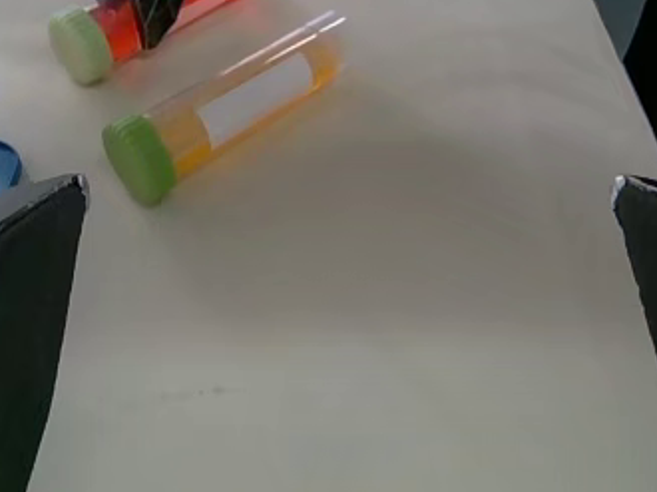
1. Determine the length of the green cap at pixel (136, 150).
3.5 cm
